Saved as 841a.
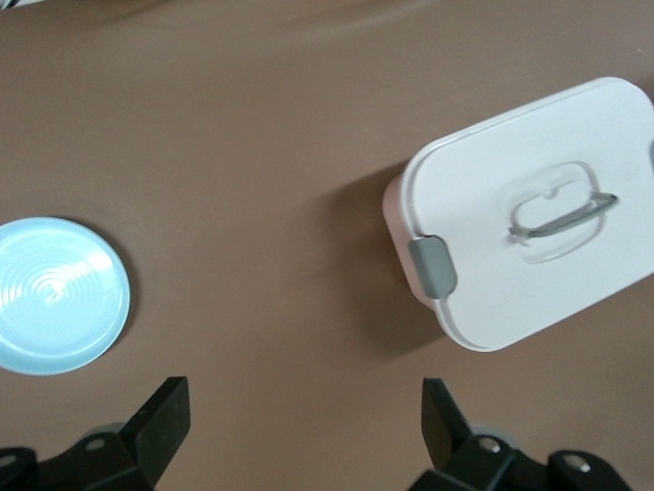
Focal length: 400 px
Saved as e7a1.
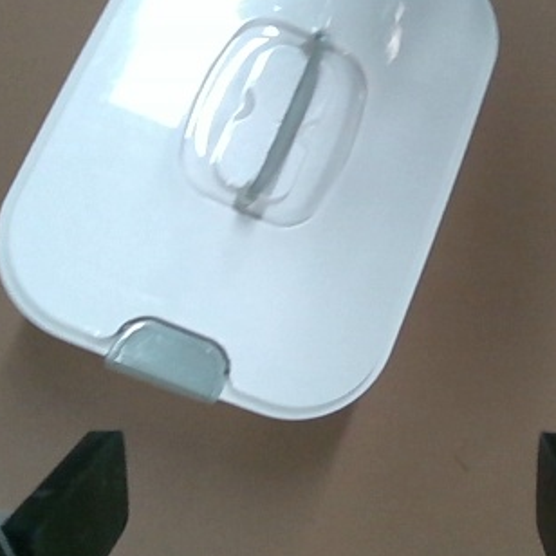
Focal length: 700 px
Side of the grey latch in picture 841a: right.
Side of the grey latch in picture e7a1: left.
